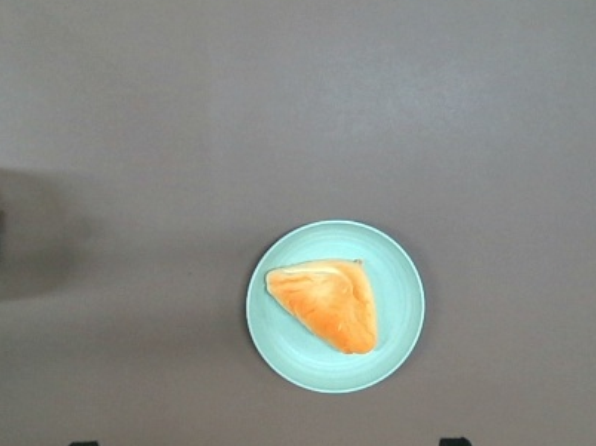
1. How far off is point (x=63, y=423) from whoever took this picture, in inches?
26.6
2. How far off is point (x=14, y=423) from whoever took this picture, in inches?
26.6
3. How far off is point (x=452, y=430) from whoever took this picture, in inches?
26.7
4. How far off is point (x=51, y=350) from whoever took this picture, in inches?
26.3
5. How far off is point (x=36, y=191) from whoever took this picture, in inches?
25.5
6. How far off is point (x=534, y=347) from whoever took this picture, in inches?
26.2
